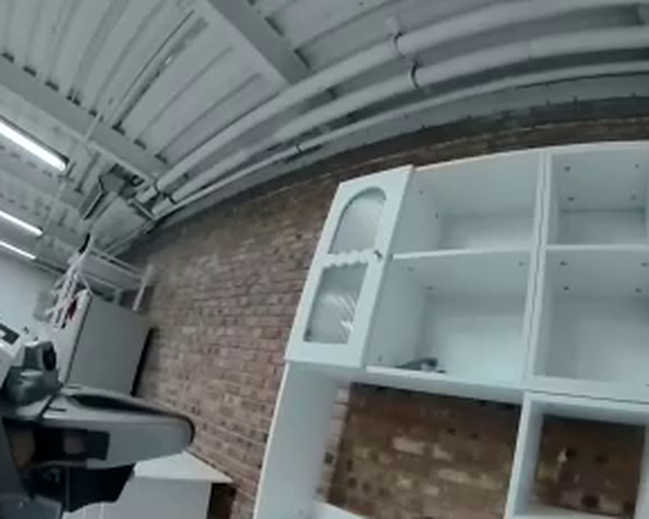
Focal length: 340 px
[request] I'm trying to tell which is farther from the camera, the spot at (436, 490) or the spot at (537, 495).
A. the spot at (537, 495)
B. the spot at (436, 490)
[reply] B.
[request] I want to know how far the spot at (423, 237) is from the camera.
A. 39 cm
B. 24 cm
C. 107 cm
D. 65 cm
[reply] C.
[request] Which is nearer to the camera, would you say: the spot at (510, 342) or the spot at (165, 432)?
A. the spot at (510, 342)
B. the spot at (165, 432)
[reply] B.
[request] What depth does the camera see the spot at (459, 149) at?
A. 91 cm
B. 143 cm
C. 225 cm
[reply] B.
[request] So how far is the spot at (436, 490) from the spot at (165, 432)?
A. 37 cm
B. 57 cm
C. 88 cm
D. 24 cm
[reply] C.
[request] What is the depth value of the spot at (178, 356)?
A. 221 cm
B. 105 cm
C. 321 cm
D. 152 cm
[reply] A.
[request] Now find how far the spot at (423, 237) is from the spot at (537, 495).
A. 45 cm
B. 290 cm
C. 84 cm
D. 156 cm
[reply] C.
